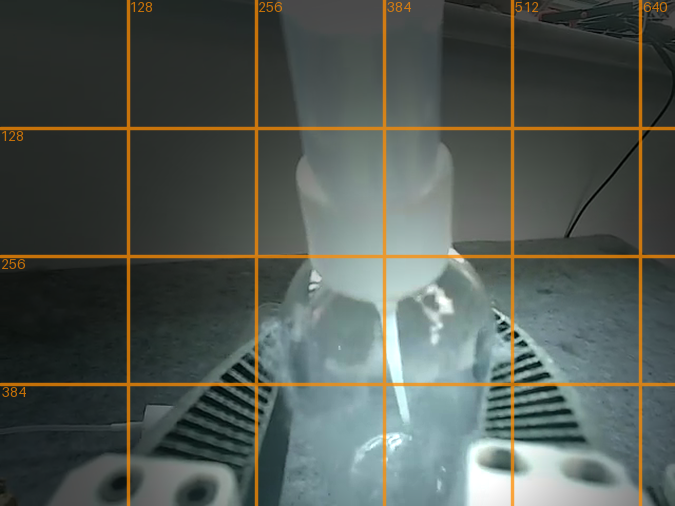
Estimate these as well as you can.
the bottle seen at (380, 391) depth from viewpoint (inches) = 4.1
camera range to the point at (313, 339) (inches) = 4.3
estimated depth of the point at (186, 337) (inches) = 14.2
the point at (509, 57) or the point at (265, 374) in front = point at (265, 374)
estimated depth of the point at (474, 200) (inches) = 23.5
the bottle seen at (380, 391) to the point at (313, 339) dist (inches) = 0.7
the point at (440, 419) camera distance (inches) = 4.1
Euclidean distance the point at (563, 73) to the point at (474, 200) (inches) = 6.9
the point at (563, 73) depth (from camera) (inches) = 22.0
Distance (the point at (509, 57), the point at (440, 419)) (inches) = 20.1
